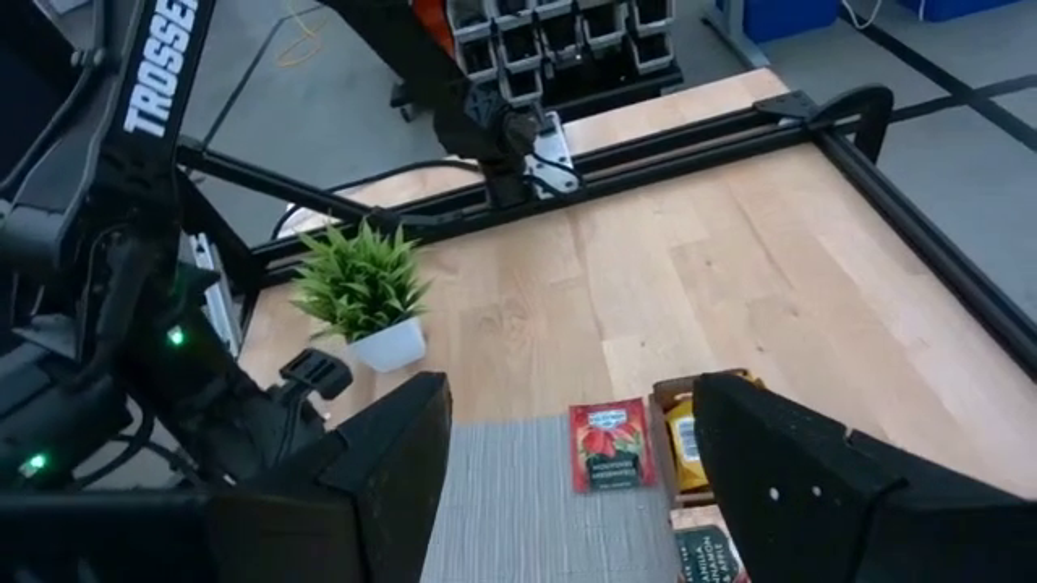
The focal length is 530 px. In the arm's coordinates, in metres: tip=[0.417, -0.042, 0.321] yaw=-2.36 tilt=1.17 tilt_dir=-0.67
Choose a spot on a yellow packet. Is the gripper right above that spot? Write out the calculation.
Yellow packet: at (678, 418)
Spot straight below the gripper: below the picture
Error right in the picture: about 0.035 m
Error up in the picture: about 0.149 m
Picture right, in the arm's axes = (cos(yaw), sin(yaw)) = (cos(-2.36), sin(-2.36)) = (-0.710, -0.704)
Picture up, in the arm's axes = (-sin(yaw), cos(yaw)) = (0.704, -0.710)
Move = error right * picture right + error up * picture up = 0.035 * (-0.710, -0.704) + 0.149 * (0.704, -0.710) = (0.080, -0.130) m
Target = tip + move = (0.417, -0.042) + (0.080, -0.130) = (0.497, -0.172) m
Length of the move = sqrt(0.080^2 + (-0.130)^2) = 0.153 m
Lined up (within 0.02 m)? 0.153 >= 0.02, so no
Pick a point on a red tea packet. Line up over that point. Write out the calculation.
Red tea packet: at (613, 462)
Spot straight below the gripper: below the picture
Error right in the picture: about -0.020 m
Error up in the picture: about 0.143 m
Picture right, in the arm's axes = (cos(yaw), sin(yaw)) = (cos(-2.36), sin(-2.36)) = (-0.710, -0.704)
Picture up, in the arm's axes = (-sin(yaw), cos(yaw)) = (0.704, -0.710)
Move = error right * picture right + error up * picture up = -0.020 * (-0.710, -0.704) + 0.143 * (0.704, -0.710) = (0.115, -0.087) m
Target = tip + move = (0.417, -0.042) + (0.115, -0.087) = (0.532, -0.129) m
Length of the move = sqrt(0.115^2 + (-0.087)^2) = 0.144 m
Lined up before moving (within 0.02 m)? 0.144 >= 0.02, so no
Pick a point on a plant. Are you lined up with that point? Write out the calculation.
Plant: at (362, 290)
Spot straight below the gripper: below the picture
Error right in the picture: about -0.211 m
Error up in the picture: about 0.269 m
Picture right, in the arm's axes = (cos(yaw), sin(yaw)) = (cos(-2.36), sin(-2.36)) = (-0.710, -0.704)
Picture up, in the arm's axes = (-sin(yaw), cos(yaw)) = (0.704, -0.710)
Move = error right * picture right + error up * picture up = -0.211 * (-0.710, -0.704) + 0.269 * (0.704, -0.710) = (0.339, -0.042) m
Target = tip + move = (0.417, -0.042) + (0.339, -0.042) = (0.756, -0.084) m
Length of the move = sqrt(0.339^2 + (-0.042)^2) = 0.342 m
Lined up (within 0.02 m)? 0.342 >= 0.02, so no
